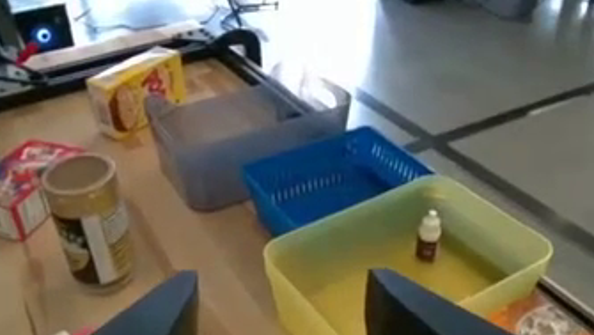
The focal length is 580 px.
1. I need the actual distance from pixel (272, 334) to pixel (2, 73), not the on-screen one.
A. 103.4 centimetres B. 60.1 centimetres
B
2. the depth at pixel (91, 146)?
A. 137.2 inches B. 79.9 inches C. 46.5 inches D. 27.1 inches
D
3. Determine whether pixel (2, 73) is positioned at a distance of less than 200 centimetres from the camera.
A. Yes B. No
A
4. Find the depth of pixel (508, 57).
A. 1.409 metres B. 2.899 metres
B
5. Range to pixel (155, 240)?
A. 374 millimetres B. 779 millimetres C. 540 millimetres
C
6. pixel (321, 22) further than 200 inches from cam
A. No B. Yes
A
